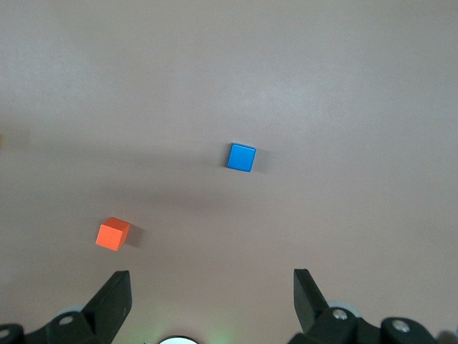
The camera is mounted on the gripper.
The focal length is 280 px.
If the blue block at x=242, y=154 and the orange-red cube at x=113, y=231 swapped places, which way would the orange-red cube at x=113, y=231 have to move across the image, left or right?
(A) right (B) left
A
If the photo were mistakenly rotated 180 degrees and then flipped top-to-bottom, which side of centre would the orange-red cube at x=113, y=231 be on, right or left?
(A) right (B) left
A
